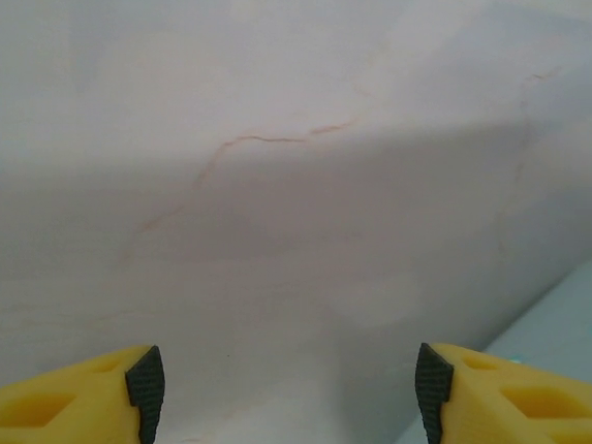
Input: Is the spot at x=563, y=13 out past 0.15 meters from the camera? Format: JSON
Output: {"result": true}
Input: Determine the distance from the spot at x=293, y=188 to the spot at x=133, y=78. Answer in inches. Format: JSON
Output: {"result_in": 3.2}
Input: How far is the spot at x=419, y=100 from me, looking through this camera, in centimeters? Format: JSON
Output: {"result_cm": 23.5}
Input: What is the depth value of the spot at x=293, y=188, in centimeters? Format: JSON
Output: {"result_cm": 17.8}
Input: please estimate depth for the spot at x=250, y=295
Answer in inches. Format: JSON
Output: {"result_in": 6.1}
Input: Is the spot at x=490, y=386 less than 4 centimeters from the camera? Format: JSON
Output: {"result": false}
